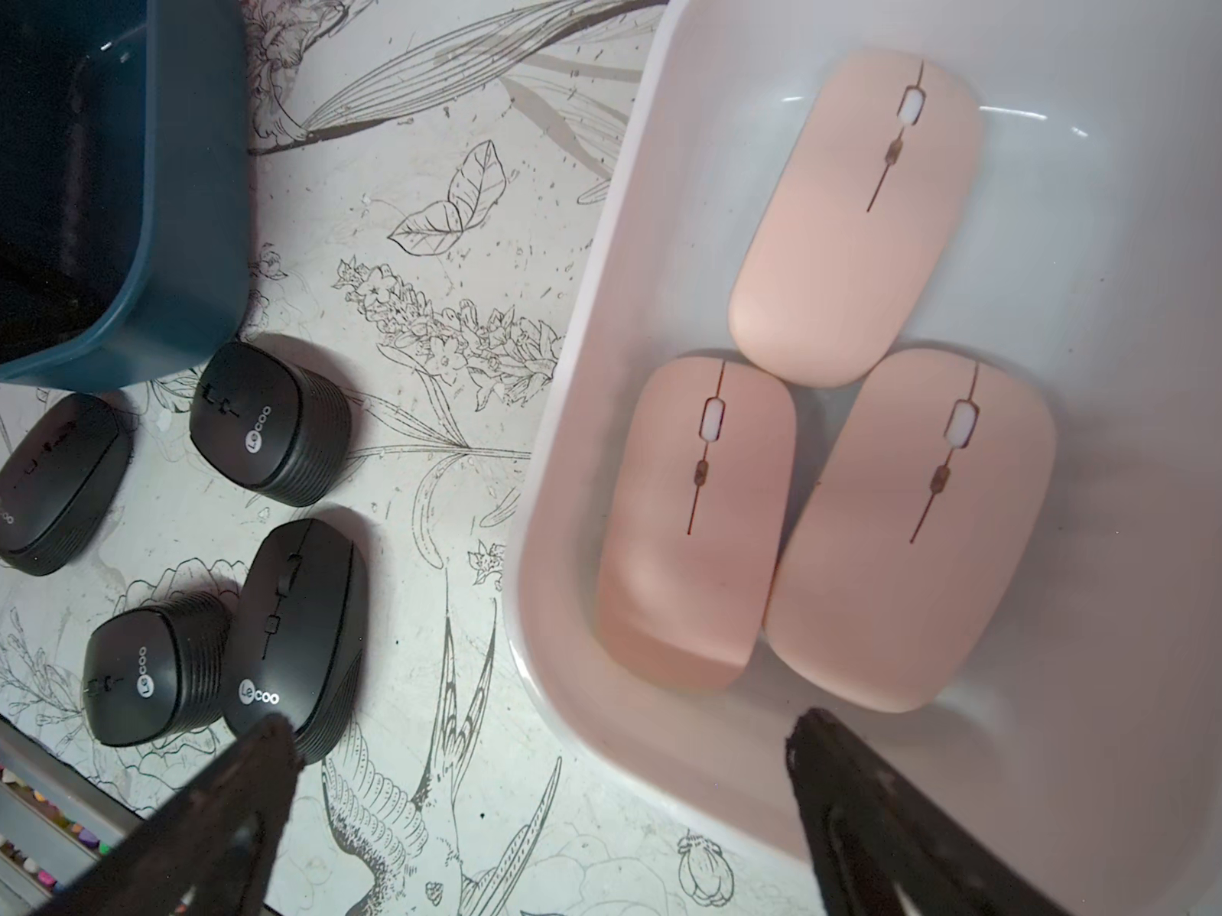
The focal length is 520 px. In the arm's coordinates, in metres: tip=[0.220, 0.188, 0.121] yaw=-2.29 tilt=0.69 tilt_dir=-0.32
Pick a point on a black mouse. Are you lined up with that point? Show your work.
Black mouse: pixel (297, 635)
Spot straight below the gripper: (624, 649)
Error right in the picture ≈ -0.134 m
Error up in the picture ≈ -0.002 m
Picture right, in the arm's axes = (cos(yaw), sin(yaw)) = (cos(-2.29), sin(-2.29)) = (-0.659, -0.752)
Picture up, in the arm's axes = (-sin(yaw), cos(yaw)) = (0.752, -0.659)
Move = error right × picture right + error up × picture up = -0.134 × (-0.659, -0.752) + (-0.002) × (0.752, -0.659) = (0.087, 0.102) m
New position = tip + move = (0.220, 0.188) + (0.087, 0.102) = (0.307, 0.290) m
Distance to move = √(0.087² + 0.102²) = 0.134 m
Lined up (within 0.02 m)? 0.134 ≥ 0.02, so no
